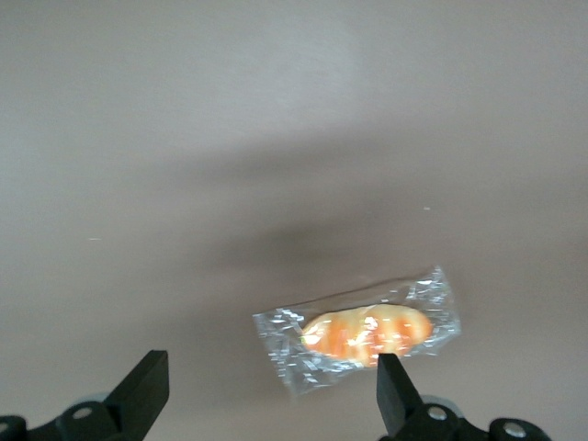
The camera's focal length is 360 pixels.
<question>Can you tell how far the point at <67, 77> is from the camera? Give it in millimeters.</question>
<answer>330 millimeters</answer>
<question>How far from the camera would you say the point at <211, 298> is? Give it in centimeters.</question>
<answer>39.5 centimeters</answer>
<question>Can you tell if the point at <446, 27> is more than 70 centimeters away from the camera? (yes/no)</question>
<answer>No</answer>
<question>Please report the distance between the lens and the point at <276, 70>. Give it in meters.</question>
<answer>0.330 meters</answer>
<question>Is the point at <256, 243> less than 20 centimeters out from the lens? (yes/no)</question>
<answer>No</answer>
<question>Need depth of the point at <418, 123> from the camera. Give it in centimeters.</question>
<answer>34.5 centimeters</answer>
